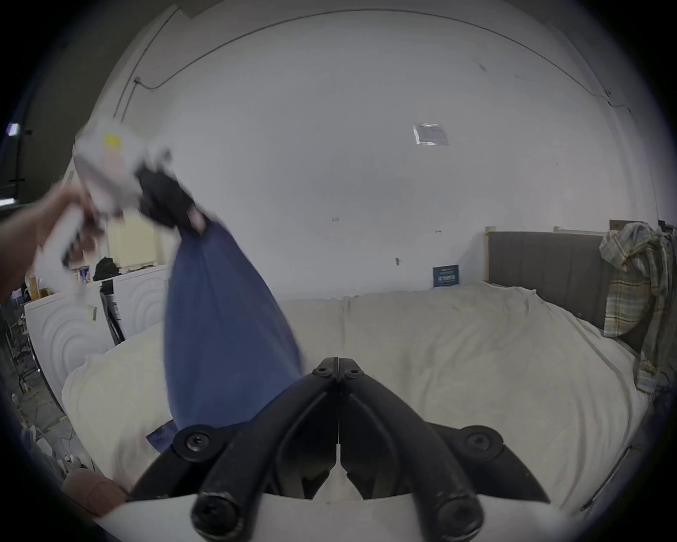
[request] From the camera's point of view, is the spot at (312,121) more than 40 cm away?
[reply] yep
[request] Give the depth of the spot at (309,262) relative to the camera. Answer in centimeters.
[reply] 121.0 cm, roughly.
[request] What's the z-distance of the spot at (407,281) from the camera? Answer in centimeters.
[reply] Roughly 116.5 cm.
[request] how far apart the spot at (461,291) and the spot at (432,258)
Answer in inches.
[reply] Looks like 11.3 in.
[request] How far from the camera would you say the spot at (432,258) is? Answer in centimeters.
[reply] Somewhere near 113.0 cm.
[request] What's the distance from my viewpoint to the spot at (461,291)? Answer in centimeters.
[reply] Around 92.0 cm.
